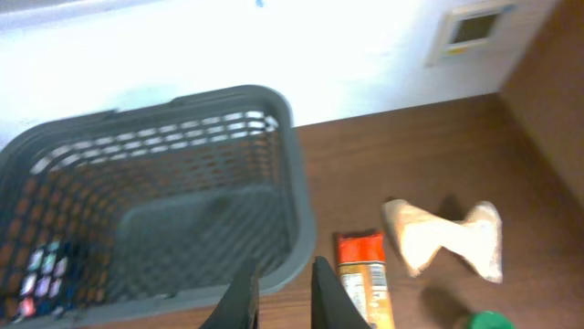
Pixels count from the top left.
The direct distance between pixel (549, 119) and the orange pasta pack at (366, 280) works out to 536 millimeters.
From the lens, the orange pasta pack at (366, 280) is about 525 millimeters away.
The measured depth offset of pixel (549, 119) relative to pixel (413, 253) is 91 millimeters.
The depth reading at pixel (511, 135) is 697 millimeters.
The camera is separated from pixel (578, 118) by 577 millimeters.
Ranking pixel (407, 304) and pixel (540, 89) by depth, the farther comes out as pixel (540, 89).
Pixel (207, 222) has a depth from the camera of 620 millimeters.
